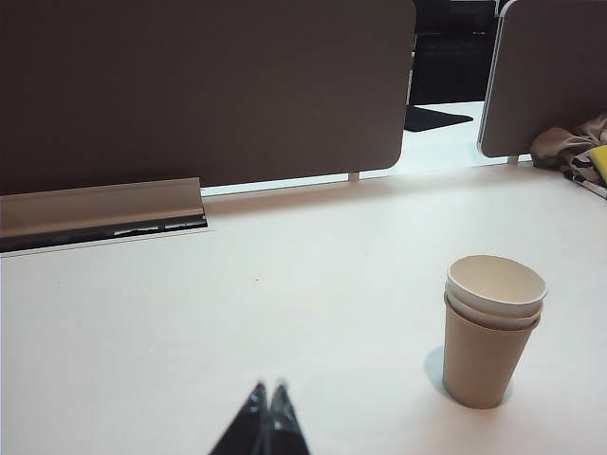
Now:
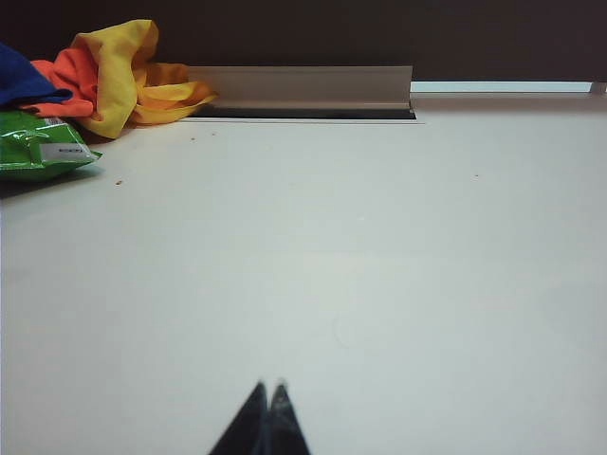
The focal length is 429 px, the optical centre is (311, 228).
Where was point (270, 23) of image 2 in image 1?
[48, 150]
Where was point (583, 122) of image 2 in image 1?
[341, 211]
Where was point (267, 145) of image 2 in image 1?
[54, 279]
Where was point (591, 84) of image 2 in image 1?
[348, 175]
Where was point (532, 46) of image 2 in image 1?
[296, 152]
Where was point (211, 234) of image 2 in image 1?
out of view
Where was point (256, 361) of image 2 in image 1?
out of view
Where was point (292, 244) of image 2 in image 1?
[77, 397]
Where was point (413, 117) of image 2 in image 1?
[206, 224]
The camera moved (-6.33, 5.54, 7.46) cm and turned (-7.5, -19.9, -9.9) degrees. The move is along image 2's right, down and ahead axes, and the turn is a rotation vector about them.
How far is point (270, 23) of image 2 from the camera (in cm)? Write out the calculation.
In image 1: (48, 150)
Lens distortion: small
Without the rotation = (48, 150) rotated by (7.5, 19.9, 9.9) degrees = (236, 76)
Parallax in y = 76 - 23 = 53 px
Pixels from centre = 76 - 228 = -152 px
Depth = (focal length * move down - pixels from centre * move ahead) / parallax = (429 * 5.54 - (-152) * 7.46) / 53 = (2376.66 - (-1133.92)) / 53 = 3510.58 / 53 = 66.2 cm
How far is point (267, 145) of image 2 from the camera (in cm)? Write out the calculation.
In image 1: (54, 279)
Lens distortion: small
Without the rotation = (54, 279) rotated by (7.5, 19.9, 9.9) degrees = (228, 192)
Parallax in y = 192 - 145 = 47 px
Pixels from centre = 192 - 228 = -36 px
Depth = (focal length * move down - pixels from centre * move ahead) / parallax = (429 * 5.54 - (-36) * 7.46) / 47 = (2376.66 - (-268.56)) / 47 = 2645.22 / 47 = 56.3 cm
